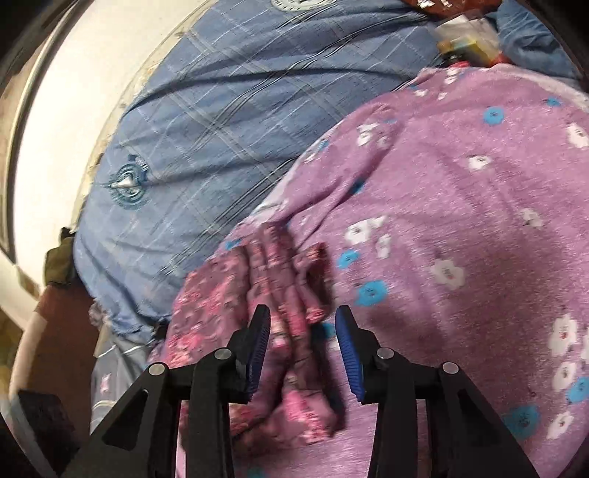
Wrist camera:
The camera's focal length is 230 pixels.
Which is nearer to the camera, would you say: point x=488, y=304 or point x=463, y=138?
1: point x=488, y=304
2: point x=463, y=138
1: point x=488, y=304

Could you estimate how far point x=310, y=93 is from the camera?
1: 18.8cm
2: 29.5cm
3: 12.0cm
2: 29.5cm

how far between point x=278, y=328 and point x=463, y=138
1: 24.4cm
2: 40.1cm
1: 24.4cm

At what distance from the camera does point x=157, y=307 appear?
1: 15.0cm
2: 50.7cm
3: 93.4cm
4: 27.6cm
2: 50.7cm

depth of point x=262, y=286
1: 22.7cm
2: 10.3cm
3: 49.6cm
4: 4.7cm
1: 22.7cm

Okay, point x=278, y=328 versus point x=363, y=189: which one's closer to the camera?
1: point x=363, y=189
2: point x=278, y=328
2: point x=278, y=328

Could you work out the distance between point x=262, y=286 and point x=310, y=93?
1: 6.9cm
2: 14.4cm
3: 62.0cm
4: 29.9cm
4: 29.9cm

